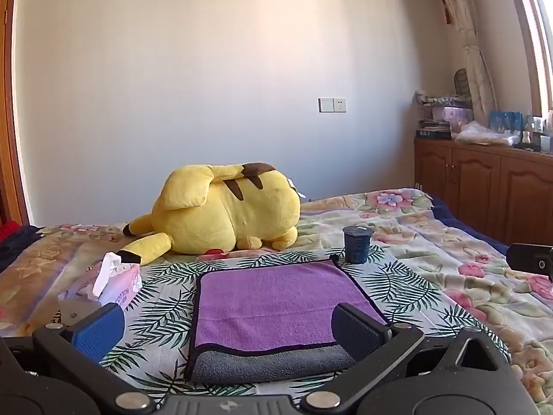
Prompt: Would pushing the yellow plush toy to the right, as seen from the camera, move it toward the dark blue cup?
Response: Yes.

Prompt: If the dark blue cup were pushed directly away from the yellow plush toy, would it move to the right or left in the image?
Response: Right.

